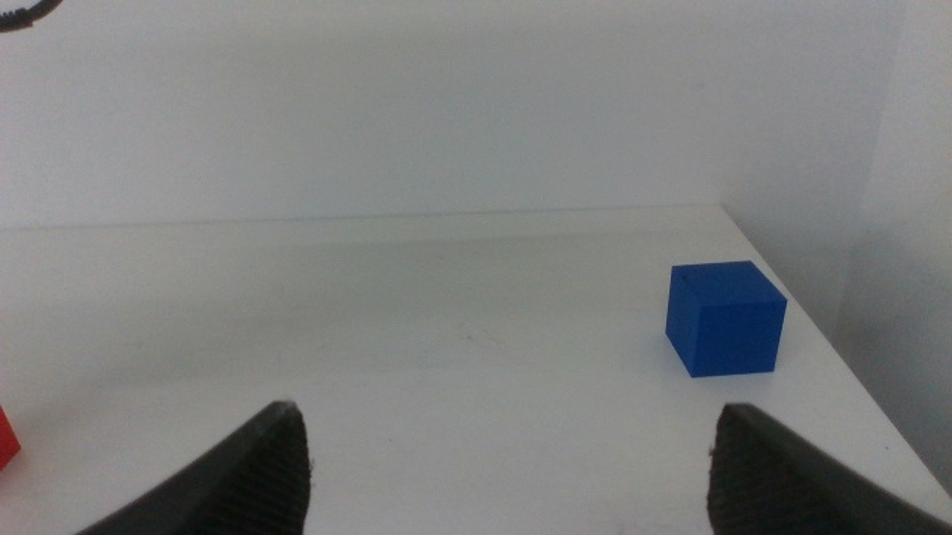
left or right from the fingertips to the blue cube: right
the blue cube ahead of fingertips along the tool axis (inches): 10
